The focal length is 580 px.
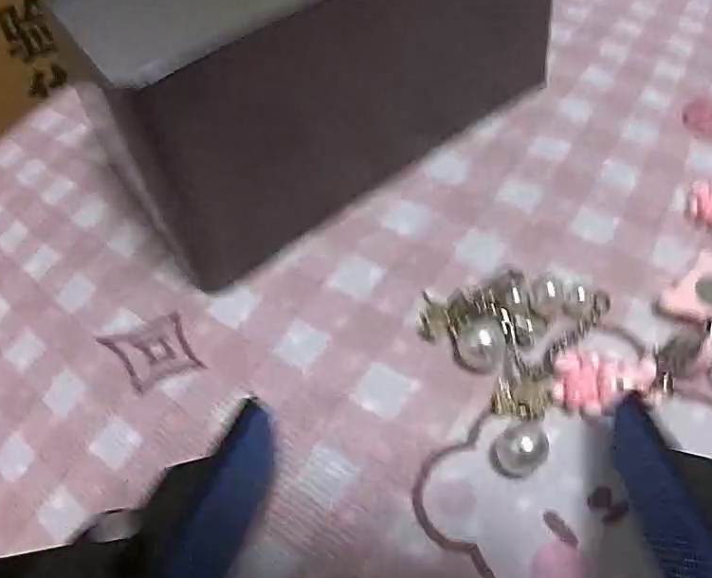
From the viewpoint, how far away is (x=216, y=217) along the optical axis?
0.141 meters

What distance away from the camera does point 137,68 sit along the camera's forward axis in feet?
0.628

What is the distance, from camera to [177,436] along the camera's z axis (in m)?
0.135

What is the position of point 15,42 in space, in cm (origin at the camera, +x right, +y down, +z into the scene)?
(-50.0, -33.8, 68.2)

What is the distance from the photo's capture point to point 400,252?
159mm

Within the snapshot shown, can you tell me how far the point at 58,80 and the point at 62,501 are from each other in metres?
0.806

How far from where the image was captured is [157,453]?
0.436ft

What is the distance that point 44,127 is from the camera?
0.227 metres

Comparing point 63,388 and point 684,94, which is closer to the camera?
point 63,388

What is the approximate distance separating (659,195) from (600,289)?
4.3cm

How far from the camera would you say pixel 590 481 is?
0.115 m

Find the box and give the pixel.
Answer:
(305,89)

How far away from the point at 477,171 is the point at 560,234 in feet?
0.112

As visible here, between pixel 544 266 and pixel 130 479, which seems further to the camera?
pixel 544 266

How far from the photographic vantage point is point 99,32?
6.74 inches

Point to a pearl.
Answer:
[520,451]

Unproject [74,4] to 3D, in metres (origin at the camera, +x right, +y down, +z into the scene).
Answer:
(-0.095, -0.090, 0.159)

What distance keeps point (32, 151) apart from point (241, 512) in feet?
0.630
